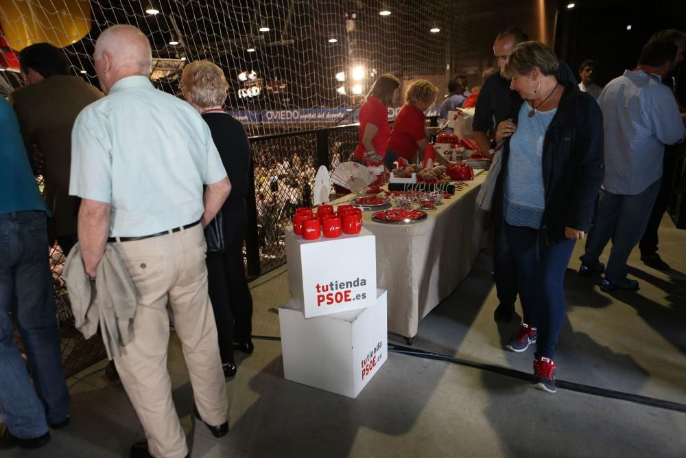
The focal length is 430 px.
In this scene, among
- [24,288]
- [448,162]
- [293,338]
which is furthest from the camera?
[448,162]

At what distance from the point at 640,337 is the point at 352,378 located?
1633 mm

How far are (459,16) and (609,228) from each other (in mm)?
8256

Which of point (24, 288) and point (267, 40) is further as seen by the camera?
point (267, 40)

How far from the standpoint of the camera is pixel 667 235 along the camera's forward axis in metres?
3.93

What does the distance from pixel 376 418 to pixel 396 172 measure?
1.64 meters

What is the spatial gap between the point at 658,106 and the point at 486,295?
4.90 feet

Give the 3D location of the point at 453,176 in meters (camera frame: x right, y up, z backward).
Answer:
(0.78, 0.37, -3.05)

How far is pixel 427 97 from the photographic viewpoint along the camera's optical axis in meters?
3.30

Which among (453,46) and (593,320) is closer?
(593,320)

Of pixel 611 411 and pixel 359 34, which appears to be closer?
pixel 611 411

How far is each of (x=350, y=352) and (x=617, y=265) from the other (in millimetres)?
2059

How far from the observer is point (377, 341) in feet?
6.71

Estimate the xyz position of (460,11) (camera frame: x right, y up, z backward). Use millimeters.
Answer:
(2594, 4796, -9531)

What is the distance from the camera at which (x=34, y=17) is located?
2623mm

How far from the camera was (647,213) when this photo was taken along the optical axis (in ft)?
8.98

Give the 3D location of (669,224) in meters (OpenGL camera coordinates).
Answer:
(3.20, 0.04, -4.23)

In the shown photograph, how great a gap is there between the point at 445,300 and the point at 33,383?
2186 mm

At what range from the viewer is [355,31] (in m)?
7.37

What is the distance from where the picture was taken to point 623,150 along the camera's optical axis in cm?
265

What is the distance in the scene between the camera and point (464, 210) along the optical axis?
110 inches

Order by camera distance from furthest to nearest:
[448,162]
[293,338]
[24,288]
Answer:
[448,162] > [293,338] > [24,288]

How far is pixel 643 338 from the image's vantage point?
2.31m
